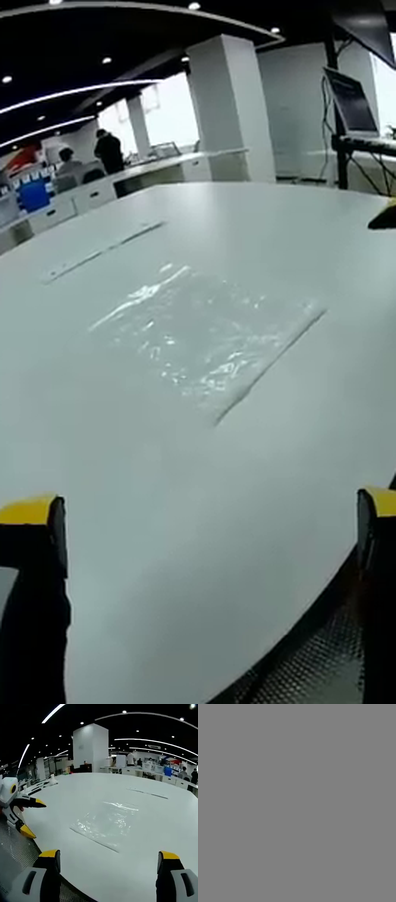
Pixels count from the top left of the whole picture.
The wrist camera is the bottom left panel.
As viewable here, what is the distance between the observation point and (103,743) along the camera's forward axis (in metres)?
2.526

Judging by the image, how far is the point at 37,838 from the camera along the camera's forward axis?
0.216m

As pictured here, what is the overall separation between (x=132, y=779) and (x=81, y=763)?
2.355 m

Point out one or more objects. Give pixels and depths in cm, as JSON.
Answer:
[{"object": "bag", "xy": [106, 823], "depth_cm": 27.2}]

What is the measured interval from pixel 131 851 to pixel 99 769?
2826 millimetres

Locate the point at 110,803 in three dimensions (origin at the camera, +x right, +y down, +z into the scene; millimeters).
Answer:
(52, 5, 387)

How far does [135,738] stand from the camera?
3341 millimetres

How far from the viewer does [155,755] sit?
4.432 meters

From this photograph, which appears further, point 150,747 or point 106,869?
point 150,747

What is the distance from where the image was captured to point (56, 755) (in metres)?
4.829

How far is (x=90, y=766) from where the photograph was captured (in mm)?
2503

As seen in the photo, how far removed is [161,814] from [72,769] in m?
3.136

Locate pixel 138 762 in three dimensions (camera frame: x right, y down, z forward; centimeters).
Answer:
(238.8, -256.4, 460.4)

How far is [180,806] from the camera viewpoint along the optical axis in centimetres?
33.2

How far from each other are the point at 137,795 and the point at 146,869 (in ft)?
1.381

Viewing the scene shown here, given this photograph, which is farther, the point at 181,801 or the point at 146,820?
the point at 181,801

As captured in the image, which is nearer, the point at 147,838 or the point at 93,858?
the point at 93,858

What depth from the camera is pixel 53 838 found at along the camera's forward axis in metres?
0.220
